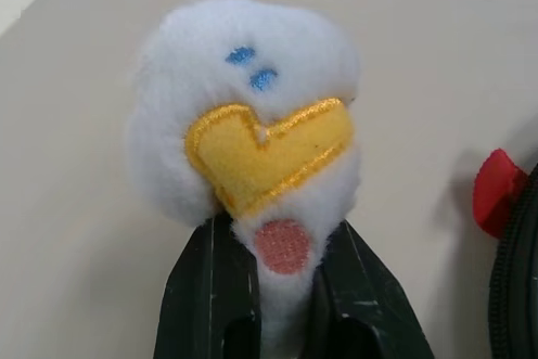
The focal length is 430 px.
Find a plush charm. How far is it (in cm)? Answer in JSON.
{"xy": [240, 127], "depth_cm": 7.3}
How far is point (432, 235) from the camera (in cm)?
14.1
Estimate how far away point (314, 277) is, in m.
0.070
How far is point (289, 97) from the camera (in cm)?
7.5
